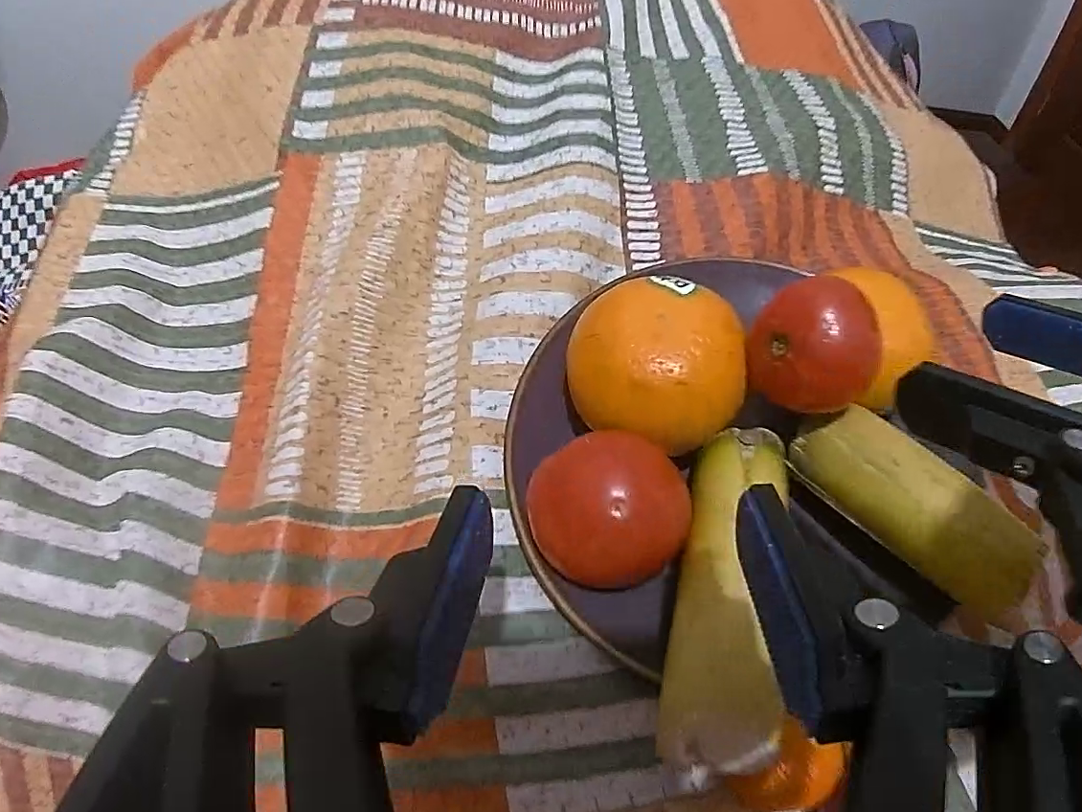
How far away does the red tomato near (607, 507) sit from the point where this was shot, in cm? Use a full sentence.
From the viewpoint of this photo, the red tomato near (607, 507) is 16.6cm away.

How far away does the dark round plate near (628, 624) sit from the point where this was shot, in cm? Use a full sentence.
From the viewpoint of this photo, the dark round plate near (628, 624) is 17.3cm away.

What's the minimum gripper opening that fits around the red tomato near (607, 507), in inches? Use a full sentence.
The physical width of the red tomato near (607, 507) comes out to 1.9in.

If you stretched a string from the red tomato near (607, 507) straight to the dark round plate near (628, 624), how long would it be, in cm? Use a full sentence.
The distance of the red tomato near (607, 507) from the dark round plate near (628, 624) is about 4.2cm.

